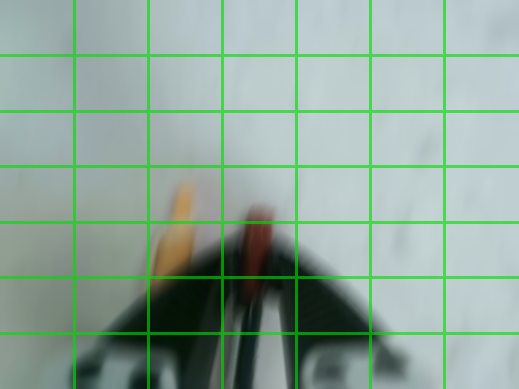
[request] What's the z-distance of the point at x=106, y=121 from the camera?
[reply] About 13.8 cm.
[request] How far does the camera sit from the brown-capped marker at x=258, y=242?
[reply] About 13.1 cm.
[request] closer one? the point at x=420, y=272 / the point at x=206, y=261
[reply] The point at x=206, y=261.
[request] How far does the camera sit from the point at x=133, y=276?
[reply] About 14.7 cm.
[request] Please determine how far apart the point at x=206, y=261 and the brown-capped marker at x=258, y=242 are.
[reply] About 2.2 cm.
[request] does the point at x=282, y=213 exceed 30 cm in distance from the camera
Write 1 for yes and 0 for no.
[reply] 0
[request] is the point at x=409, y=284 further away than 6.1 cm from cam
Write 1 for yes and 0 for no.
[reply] 1
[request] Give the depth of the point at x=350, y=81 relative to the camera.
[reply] About 13.3 cm.
